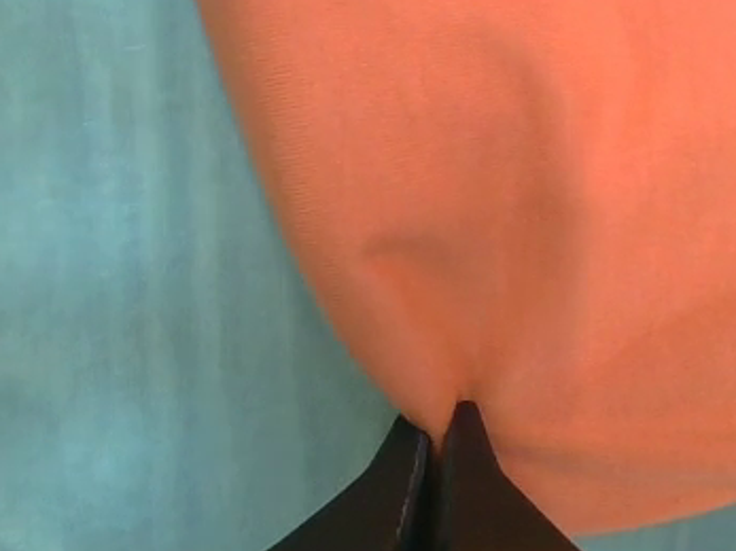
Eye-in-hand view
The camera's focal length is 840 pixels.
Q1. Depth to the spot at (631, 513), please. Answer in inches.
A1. ~6.0 in

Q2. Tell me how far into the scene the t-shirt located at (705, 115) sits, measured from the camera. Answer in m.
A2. ~0.134 m

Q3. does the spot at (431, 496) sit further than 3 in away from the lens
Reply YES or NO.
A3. YES

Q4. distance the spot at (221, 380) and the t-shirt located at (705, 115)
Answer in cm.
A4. ~9.6 cm

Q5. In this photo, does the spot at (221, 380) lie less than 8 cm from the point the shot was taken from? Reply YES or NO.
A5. NO

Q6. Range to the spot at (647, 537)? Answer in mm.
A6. ~158 mm

